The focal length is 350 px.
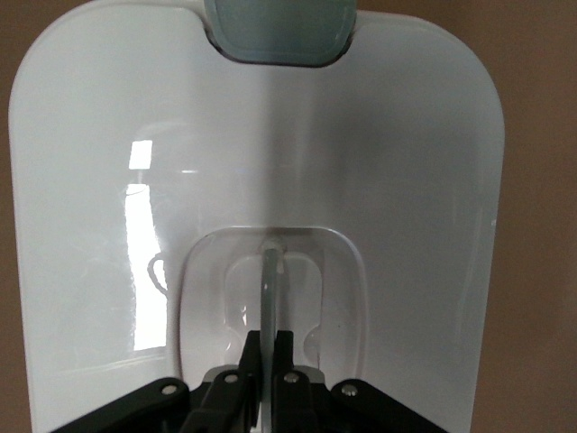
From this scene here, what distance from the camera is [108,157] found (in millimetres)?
180

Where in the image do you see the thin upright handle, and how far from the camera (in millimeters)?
(269, 299), 166 millimeters

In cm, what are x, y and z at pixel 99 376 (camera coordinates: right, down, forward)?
(-10.5, 8.6, 19.0)

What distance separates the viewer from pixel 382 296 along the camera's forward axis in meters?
0.213

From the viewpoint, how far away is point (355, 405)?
103mm

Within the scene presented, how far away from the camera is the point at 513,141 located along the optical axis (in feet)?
1.011

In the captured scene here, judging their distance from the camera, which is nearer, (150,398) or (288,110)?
(150,398)

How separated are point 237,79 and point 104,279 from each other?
12.8cm

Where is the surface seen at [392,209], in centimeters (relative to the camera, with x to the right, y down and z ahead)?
(5.9, -0.6, 20.5)

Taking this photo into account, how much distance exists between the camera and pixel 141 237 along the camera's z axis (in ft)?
0.613

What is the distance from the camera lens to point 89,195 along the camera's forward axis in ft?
0.596

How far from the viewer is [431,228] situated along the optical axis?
8.29 inches

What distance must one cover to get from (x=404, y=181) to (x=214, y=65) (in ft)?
0.400

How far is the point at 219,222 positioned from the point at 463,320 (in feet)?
0.544

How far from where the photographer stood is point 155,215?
186 millimetres

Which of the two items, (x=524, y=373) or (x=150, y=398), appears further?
(x=524, y=373)

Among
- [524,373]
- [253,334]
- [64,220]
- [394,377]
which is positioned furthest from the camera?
[524,373]

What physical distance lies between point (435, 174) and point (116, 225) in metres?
0.182
